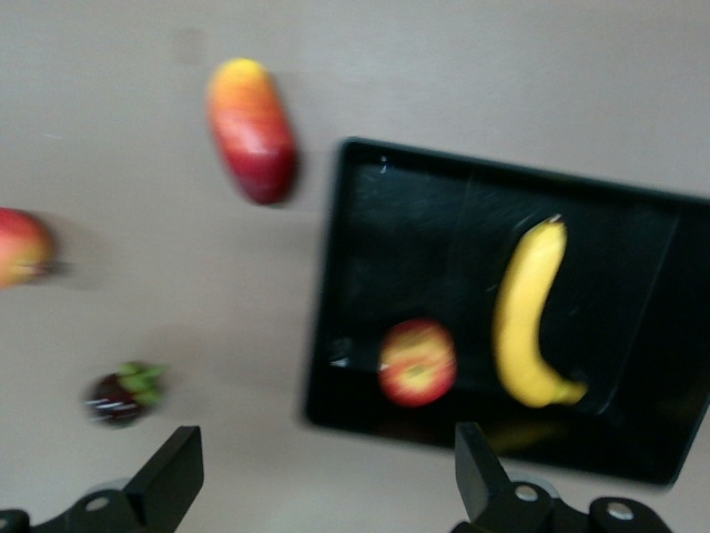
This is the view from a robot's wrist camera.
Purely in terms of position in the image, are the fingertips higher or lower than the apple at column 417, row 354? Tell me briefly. The fingertips are lower in the image.
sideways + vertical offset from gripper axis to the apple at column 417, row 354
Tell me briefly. Go 6.3 centimetres right and 3.2 centimetres down.
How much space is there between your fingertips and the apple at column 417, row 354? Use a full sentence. The apple at column 417, row 354 sits 23.0 centimetres from the gripper's fingertips.
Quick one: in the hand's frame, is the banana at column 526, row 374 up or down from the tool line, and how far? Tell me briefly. Move 5.8 centimetres down.
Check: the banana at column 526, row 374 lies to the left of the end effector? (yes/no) no
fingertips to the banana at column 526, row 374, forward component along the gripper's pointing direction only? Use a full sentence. Moving straight along its axis, the tool tip reaches the level of the banana at column 526, row 374 after 24.1 centimetres.
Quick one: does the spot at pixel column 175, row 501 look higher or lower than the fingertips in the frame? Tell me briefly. The spot at pixel column 175, row 501 is lower in the frame.
